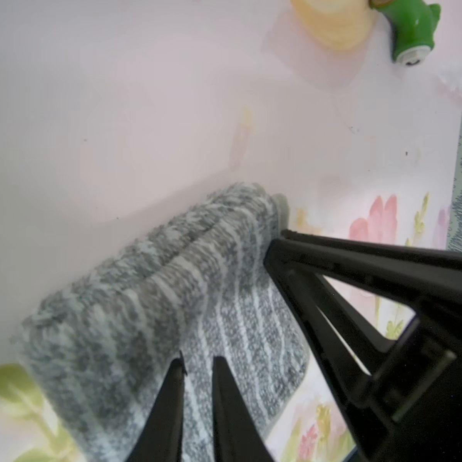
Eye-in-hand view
Question: For alignment with the green tap located at (412, 16), is a left correction of the hand required? Reply YES or NO.
Answer: NO

Question: How far should I advance the hand so its fingertips are level with the green tap located at (412, 16)?
Answer: 18.4 cm

